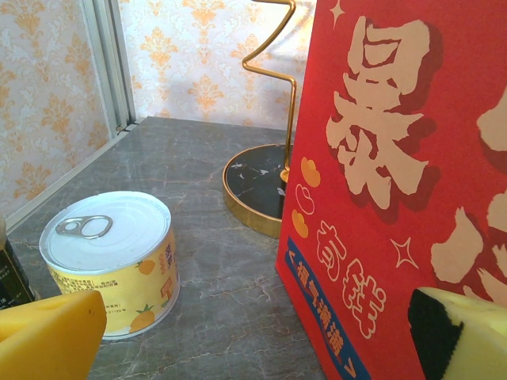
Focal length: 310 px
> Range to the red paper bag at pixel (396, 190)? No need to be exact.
Approximately 0.11 meters.
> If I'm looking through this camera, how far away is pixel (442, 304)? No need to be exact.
Approximately 0.08 meters.
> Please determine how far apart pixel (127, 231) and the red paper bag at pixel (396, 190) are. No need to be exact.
Approximately 0.15 meters.
